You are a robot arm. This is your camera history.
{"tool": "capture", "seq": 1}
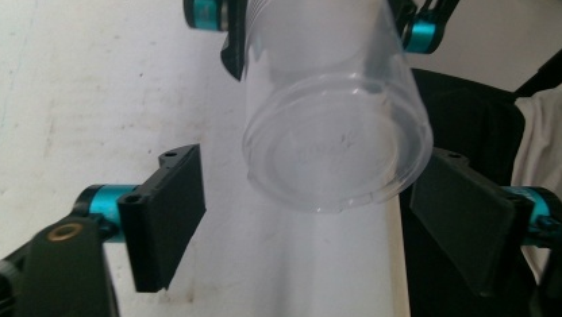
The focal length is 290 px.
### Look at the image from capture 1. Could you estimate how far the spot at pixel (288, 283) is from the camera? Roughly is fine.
about 205mm

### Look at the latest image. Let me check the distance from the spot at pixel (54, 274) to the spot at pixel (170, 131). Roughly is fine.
about 188mm

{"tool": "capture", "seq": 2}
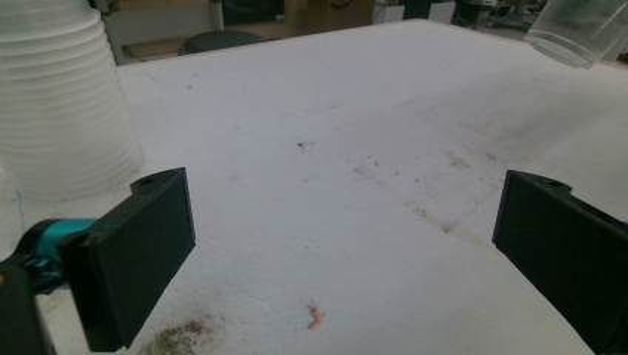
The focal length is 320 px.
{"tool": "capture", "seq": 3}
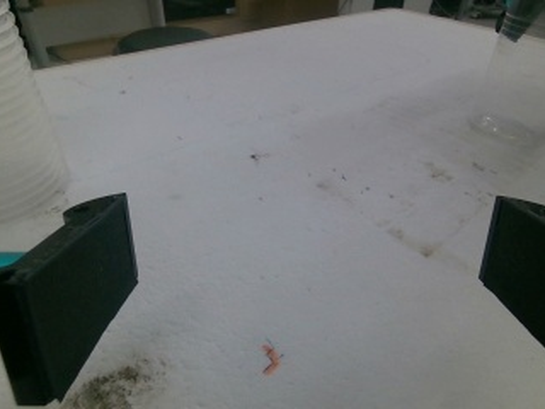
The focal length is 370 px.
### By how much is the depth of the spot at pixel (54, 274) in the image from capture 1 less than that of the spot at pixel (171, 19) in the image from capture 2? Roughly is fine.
1586mm

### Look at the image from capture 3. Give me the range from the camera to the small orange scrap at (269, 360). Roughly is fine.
about 133mm

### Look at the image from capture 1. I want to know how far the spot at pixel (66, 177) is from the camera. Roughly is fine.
about 220mm

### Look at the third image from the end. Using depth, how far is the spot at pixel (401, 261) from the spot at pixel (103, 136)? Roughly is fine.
about 246mm

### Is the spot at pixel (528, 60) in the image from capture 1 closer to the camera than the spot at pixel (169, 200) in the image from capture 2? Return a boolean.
false

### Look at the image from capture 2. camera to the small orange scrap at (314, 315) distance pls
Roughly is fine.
about 137mm

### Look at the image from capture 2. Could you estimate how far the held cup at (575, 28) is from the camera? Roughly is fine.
about 213mm

